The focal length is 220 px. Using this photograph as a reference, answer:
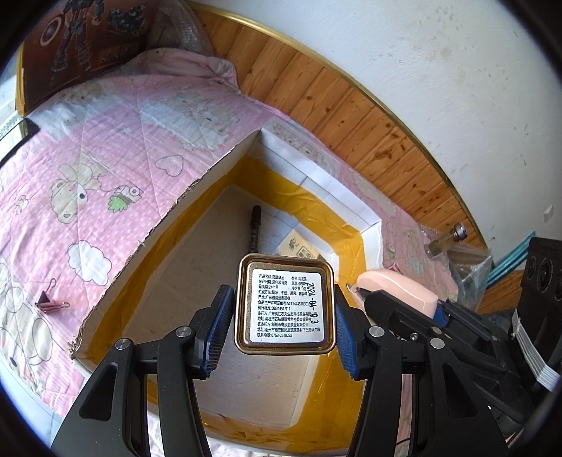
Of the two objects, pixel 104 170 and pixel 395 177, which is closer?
pixel 104 170

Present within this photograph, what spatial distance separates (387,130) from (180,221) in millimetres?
641

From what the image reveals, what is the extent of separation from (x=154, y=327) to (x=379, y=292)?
213 mm

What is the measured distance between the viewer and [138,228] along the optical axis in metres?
0.23

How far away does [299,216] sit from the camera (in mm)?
343

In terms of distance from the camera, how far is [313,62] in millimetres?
461

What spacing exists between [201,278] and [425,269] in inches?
27.23

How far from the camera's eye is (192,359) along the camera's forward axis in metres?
0.07

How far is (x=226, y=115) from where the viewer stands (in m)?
0.46

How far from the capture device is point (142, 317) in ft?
0.60

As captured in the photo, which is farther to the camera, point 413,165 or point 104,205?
point 413,165

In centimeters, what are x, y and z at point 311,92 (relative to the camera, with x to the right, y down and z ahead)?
(9.8, -41.0, 53.1)

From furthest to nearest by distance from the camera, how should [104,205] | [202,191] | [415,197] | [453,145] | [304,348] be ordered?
[415,197] > [453,145] > [104,205] > [202,191] > [304,348]

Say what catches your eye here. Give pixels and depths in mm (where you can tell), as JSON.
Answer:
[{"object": "small gold tin", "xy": [285, 305], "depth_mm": 93}, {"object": "binder clip", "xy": [49, 302]}, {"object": "pink quilted bed", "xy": [88, 158]}, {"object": "open cardboard box", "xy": [197, 197]}]

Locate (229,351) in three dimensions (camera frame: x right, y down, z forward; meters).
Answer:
(-0.055, 0.133, 0.215)

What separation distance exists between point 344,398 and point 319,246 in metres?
0.25

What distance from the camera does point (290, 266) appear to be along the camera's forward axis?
10.1 centimetres

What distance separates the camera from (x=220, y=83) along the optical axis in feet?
1.72
